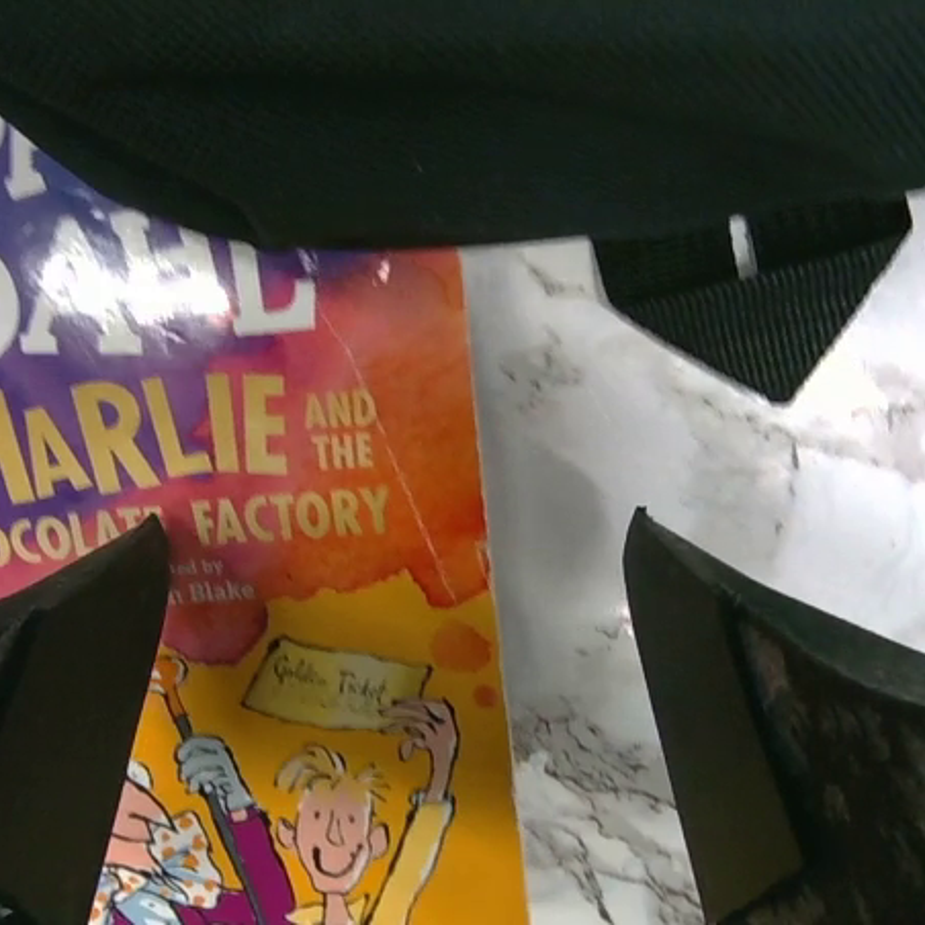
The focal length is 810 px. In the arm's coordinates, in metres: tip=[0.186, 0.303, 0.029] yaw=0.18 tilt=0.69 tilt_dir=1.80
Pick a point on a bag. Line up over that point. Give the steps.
Bag: pixel (269, 95)
Spot straight below the gripper: (394, 543)
Offset right in the image ~ -0.007 m
Offset up in the image ~ 0.065 m
Image right, in the arm's axes = (cos(yaw), sin(yaw)) = (cos(0.18), sin(0.18)) = (0.984, 0.179)
Image up, in the arm's axes = (-sin(yaw), cos(yaw)) = (-0.179, 0.984)
Move = offset right * image right + offset up * image up = -0.007 * (0.984, 0.179) + 0.065 * (-0.179, 0.984) = (-0.019, 0.063) m
Goal = tip + move = (0.186, 0.303) + (-0.019, 0.063) = (0.167, 0.366) m
Length of the move = sqrt((-0.019)**2 + 0.063**2) = 0.066 m
Lined up to begin with (within 0.02 m)? 0.066 >= 0.02, so no
